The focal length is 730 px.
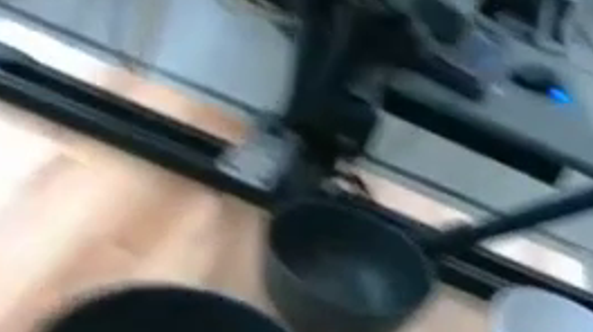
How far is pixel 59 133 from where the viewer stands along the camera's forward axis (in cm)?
74.9

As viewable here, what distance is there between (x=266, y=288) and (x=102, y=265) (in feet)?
0.434

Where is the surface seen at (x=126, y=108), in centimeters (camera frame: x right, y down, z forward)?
(-17.7, -5.7, 80.1)

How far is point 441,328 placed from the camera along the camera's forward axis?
0.677 m

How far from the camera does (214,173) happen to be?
0.753 meters

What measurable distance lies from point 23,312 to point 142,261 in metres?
0.120

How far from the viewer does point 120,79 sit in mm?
853

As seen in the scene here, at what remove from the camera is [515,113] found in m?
1.035

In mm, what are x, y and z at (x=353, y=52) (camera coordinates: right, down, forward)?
(45, -84, 564)

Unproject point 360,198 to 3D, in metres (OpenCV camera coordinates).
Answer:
(0.067, 0.035, 0.743)

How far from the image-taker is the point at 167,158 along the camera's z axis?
0.759m

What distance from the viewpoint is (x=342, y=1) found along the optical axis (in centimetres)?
54.6

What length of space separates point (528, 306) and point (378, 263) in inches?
5.38

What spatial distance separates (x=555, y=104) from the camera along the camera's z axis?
3.789ft

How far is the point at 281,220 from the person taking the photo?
627 millimetres
